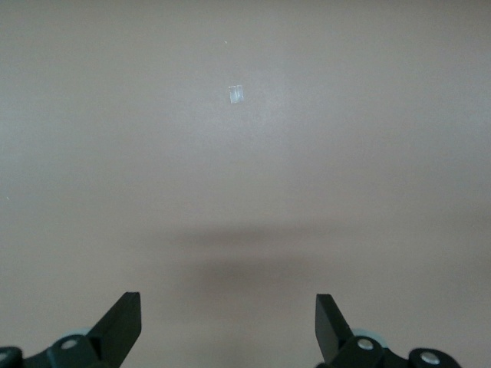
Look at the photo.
Question: how far ahead along the gripper direction is the small pale scrap at (235, 90)
1. 23.4 cm 2. 38.4 cm
Answer: 2

Question: Which vertical adjustment, up or down in the camera picture, aims the jaws straight at the small pale scrap at (235, 90)?
1. up 2. down
Answer: 1

